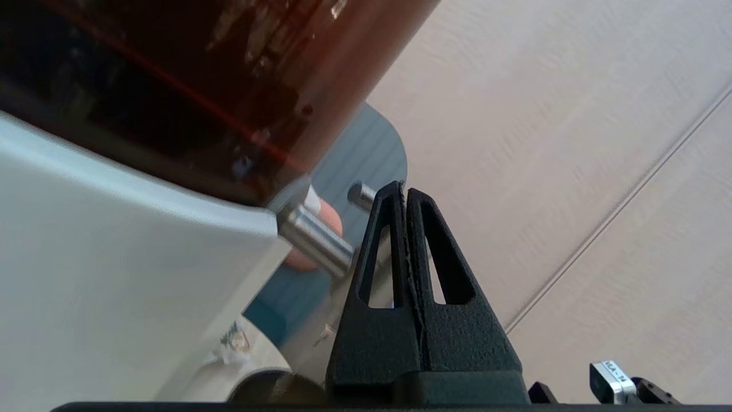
<question>What's the camera's distance to point (555, 323)?
1) 57 cm 2) 157 cm 3) 94 cm</question>
<answer>3</answer>
<question>Work out how far point (581, 87) is from the camera's viewpoint.
1) 87 cm 2) 45 cm</question>
<answer>1</answer>
<question>How far off is point (663, 245) from point (508, 222)?
1) 39 cm 2) 85 cm</question>
<answer>1</answer>
<question>What's the distance from my viewpoint to point (573, 170)?
1) 89 cm 2) 170 cm</question>
<answer>1</answer>
<question>What is the depth value of point (508, 222)?
1) 176 cm 2) 91 cm</question>
<answer>2</answer>
